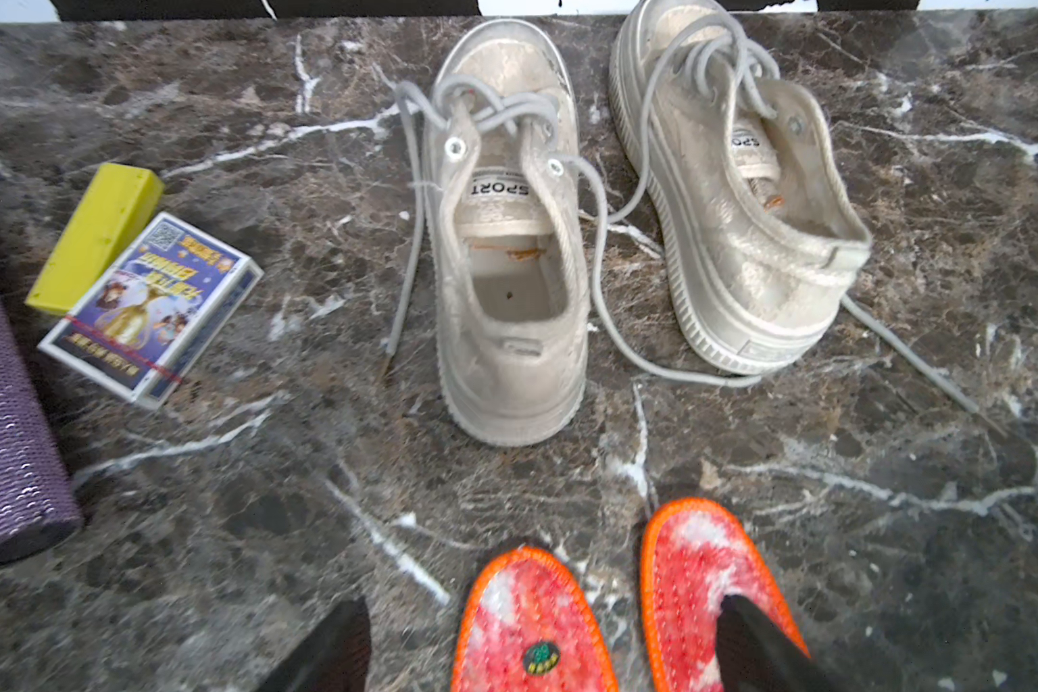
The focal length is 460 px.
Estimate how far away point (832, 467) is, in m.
0.254
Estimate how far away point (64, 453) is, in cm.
22.9
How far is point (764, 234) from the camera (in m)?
0.214
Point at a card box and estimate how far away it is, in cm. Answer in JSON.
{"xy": [150, 310], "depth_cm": 23.8}
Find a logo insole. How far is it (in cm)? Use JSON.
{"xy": [534, 670], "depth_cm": 20.4}
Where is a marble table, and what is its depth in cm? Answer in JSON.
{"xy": [916, 541], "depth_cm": 24.4}
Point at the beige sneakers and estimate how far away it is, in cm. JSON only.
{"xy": [739, 246], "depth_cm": 22.2}
